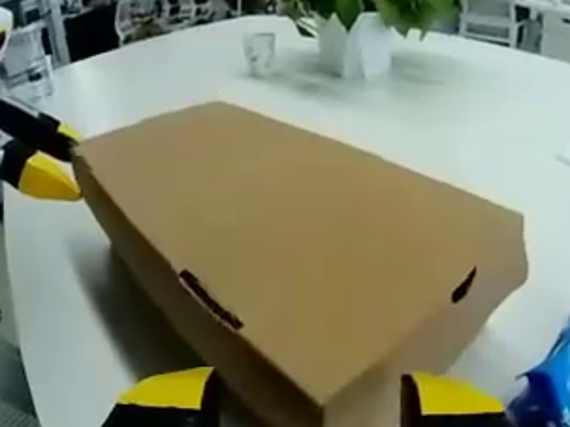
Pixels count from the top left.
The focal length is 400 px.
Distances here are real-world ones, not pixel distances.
The segment joining point (x=283, y=202) and point (x=427, y=258) has a length of 0.076 m.
From the lens, point (x=501, y=6) is about 2.518 m away.
The z-distance from the camera to point (x=313, y=373) is 0.108 m.
Of point (x=437, y=420) and point (x=446, y=168), the one farther from the camera is point (x=446, y=168).
